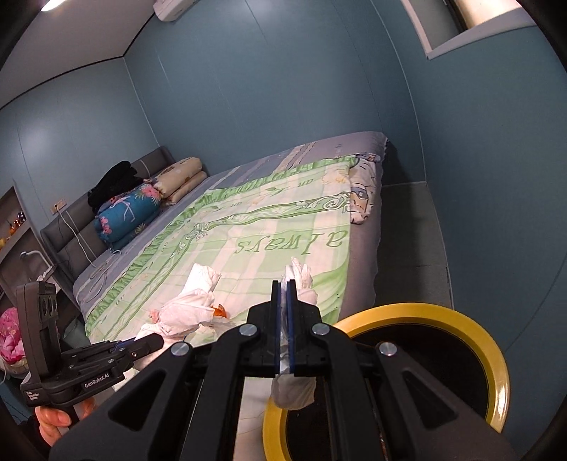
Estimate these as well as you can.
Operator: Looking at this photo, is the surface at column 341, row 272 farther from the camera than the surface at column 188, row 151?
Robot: No.
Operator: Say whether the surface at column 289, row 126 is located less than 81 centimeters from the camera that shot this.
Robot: No.
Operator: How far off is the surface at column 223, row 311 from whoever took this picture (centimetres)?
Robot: 43.1
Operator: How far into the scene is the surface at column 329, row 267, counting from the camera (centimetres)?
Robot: 45.1
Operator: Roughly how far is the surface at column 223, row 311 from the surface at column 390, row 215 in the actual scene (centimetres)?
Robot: 121.0
